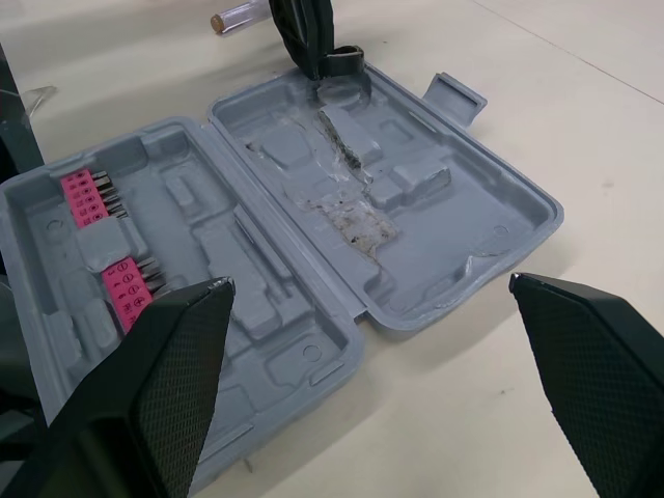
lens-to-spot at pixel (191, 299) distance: 8 centimetres.
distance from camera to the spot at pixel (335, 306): 18 centimetres.
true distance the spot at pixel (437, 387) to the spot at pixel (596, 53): 32 centimetres.
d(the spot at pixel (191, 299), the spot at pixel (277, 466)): 11 centimetres.
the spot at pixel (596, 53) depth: 34 centimetres.
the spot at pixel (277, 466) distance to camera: 16 centimetres.
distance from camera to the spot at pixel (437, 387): 18 centimetres.
